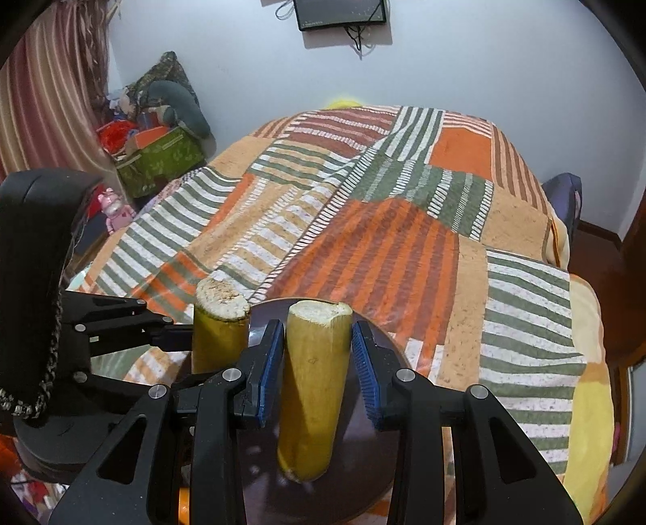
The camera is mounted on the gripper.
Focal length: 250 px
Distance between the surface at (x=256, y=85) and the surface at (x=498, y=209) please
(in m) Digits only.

1.313

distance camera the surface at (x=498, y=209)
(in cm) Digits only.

28.1

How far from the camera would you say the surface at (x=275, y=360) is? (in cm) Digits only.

9.3

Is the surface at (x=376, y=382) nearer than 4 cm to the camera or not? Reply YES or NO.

NO.

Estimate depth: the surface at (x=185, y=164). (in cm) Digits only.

130.4

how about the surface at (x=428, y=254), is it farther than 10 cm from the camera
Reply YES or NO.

YES.

